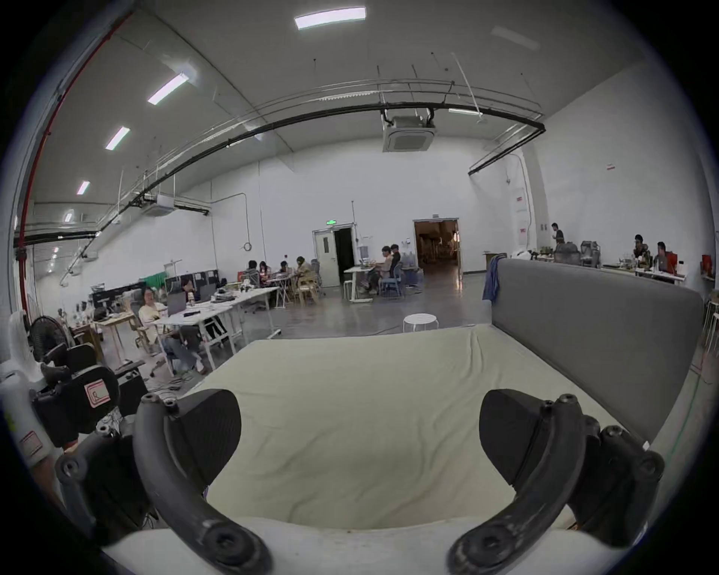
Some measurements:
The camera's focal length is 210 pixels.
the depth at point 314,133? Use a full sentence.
From the viewpoint of this photo, point 314,133 is 572 centimeters away.
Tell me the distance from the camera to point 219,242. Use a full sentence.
The distance between the camera and point 219,242 comes out to 747 centimeters.
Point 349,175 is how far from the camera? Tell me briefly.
The picture puts point 349,175 at a depth of 677 centimeters.
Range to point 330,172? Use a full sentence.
The estimated depth of point 330,172 from the camera is 679 centimeters.
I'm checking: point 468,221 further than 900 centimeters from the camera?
No.
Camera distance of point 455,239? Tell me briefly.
Measured from the camera, point 455,239 is 717 centimeters away.
